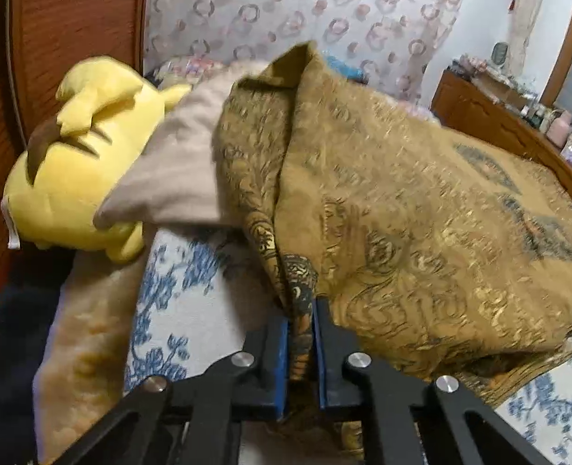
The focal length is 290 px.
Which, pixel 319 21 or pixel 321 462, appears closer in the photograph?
pixel 321 462

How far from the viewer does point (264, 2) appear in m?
1.429

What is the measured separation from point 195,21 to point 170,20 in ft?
0.630

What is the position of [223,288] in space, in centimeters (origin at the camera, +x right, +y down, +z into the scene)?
(-3.2, 2.8, 13.9)

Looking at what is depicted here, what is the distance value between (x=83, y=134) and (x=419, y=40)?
220.4 cm

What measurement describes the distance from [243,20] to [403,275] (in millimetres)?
2033

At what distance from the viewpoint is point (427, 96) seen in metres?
1.961

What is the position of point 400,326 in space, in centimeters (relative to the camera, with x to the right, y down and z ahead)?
(5.3, 4.5, 12.2)

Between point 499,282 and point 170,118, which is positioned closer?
point 499,282

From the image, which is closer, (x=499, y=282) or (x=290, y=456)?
(x=290, y=456)

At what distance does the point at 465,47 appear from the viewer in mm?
1597

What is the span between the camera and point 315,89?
0.211m

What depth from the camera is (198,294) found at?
0.440ft

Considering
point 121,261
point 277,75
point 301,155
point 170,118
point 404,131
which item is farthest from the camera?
point 121,261

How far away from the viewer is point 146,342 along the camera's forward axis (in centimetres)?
11.0

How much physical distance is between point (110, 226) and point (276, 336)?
0.500ft

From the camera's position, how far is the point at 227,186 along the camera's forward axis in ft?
0.533

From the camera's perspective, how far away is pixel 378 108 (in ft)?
0.988

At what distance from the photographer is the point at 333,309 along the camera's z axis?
0.421 ft

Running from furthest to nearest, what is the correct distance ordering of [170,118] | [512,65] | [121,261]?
[512,65] → [121,261] → [170,118]

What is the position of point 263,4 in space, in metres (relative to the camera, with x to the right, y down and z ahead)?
(-0.174, -1.510, 1.444)

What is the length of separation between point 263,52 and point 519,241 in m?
2.013

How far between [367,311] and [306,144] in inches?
4.40
